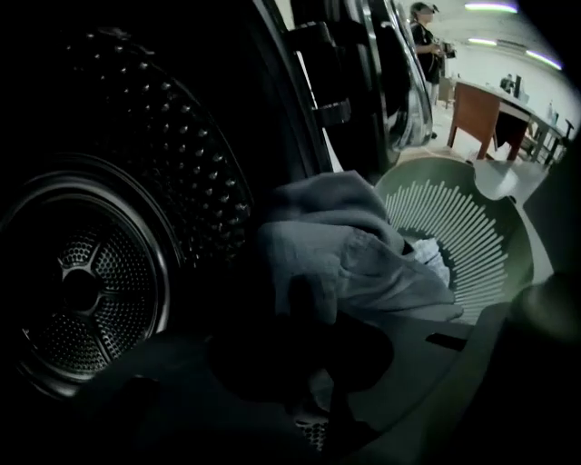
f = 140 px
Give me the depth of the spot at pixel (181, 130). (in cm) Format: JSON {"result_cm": 16.0}
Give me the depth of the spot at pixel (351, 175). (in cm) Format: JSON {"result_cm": 11.6}
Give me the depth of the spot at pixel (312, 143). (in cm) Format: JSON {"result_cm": 10.2}
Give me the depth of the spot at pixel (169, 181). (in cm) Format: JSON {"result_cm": 23.7}
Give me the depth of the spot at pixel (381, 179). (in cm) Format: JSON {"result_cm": 20.4}
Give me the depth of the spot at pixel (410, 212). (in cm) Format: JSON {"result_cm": 32.0}
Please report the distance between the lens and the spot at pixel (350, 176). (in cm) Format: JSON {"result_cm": 11.6}
